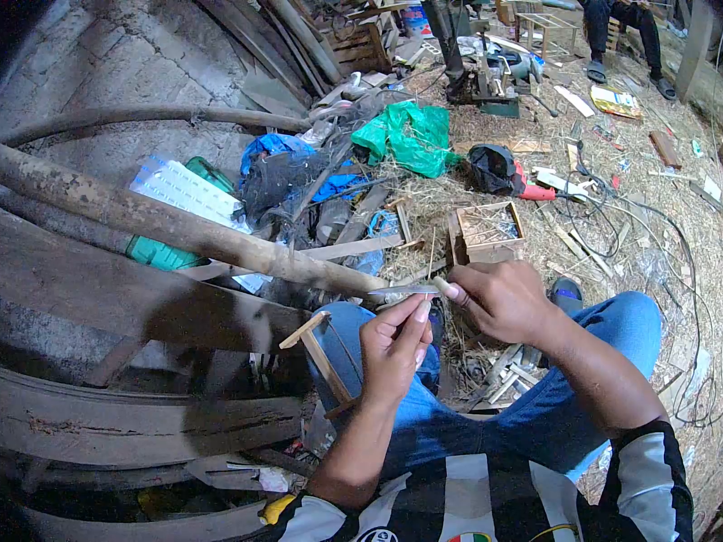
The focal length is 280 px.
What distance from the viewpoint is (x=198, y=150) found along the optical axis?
93.5 cm

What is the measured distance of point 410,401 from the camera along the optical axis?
1.428 ft

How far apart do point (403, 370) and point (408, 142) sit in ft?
2.68

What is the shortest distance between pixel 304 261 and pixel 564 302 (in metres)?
0.76

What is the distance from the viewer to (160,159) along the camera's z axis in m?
0.76

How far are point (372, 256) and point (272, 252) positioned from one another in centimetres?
40.5

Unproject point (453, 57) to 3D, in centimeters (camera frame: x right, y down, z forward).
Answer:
(32.8, -81.5, 77.9)

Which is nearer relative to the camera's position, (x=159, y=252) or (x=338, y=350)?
(x=338, y=350)

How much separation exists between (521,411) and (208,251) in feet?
2.28

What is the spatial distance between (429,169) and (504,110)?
0.43 m

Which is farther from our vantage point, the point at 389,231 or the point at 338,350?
the point at 389,231

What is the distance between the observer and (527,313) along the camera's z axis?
0.25 m

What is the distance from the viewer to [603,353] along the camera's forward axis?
0.21 meters

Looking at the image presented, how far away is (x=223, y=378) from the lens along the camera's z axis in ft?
2.55

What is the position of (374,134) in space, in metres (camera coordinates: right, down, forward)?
(0.039, -0.475, 0.883)

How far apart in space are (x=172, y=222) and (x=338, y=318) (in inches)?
15.33

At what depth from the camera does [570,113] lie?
2.680 feet

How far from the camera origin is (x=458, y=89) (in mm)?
896

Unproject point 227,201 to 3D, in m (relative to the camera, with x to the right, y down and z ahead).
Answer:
(-0.501, -0.260, 0.927)

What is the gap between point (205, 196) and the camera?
888 mm
